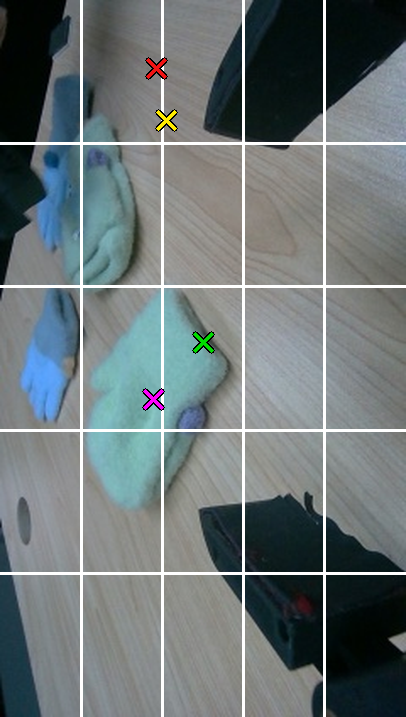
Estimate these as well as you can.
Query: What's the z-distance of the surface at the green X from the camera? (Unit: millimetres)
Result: Its depth is about 168 millimetres.
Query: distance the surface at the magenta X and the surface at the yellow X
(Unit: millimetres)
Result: The distance is about 162 millimetres.
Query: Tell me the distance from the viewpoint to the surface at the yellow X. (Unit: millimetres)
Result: Approximately 213 millimetres.
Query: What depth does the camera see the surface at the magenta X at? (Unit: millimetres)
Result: I'd estimate 189 millimetres.
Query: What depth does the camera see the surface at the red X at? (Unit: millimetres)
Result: Roughly 223 millimetres.
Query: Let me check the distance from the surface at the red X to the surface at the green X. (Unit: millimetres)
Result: I get 181 millimetres.
